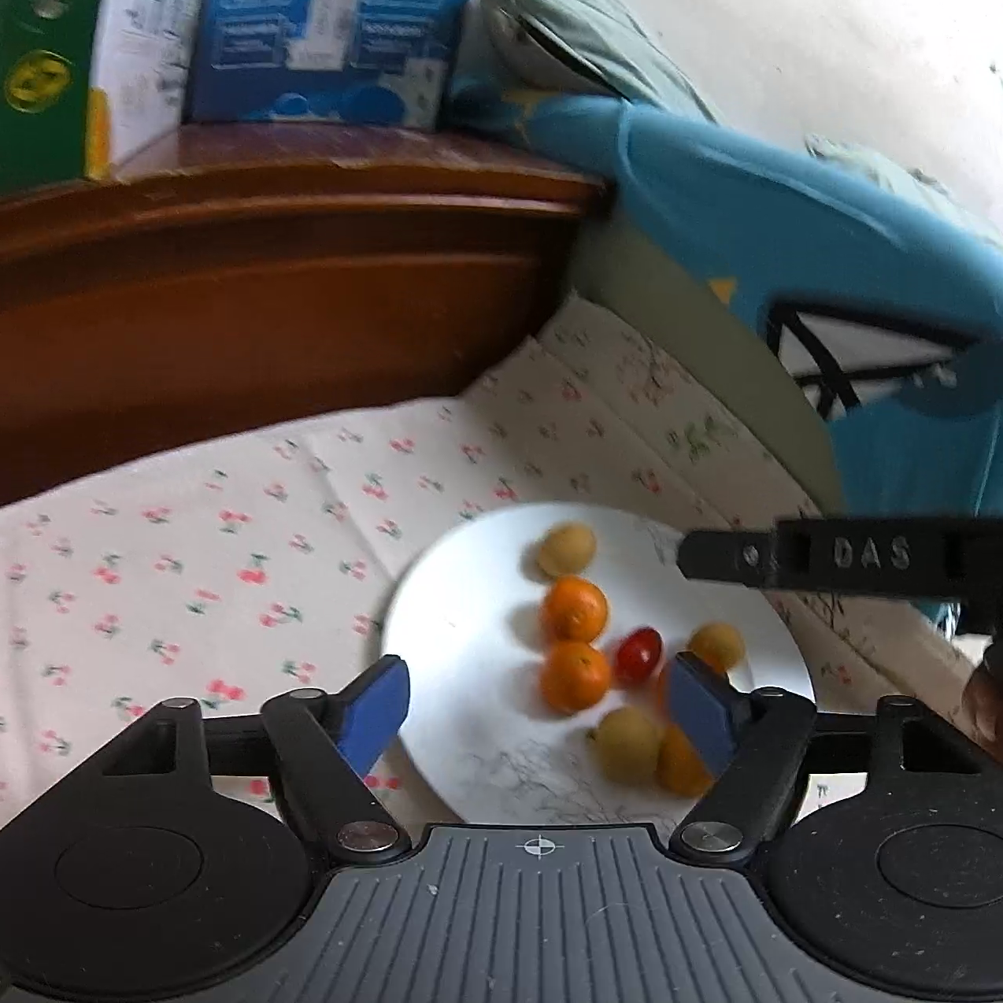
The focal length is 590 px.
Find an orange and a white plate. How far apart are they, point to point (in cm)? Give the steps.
Orange: pixel (576, 676), depth: about 23.0 cm
White plate: pixel (423, 609), depth: about 25.4 cm
Difference across the image: about 7.0 cm
Depth difference = 25.4 - 23.0 = 2.4 cm
Total distance = sqrt(difference across the image^2 + depth difference^2) = sqrt(7.0^2 + 2.4^2) = 7.4 cm
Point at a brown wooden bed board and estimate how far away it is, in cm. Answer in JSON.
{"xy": [225, 294], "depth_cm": 26.9}
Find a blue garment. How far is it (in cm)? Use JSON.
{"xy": [894, 294], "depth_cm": 20.9}
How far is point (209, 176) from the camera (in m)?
0.21
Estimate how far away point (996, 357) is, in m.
0.18
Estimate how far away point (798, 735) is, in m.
0.08
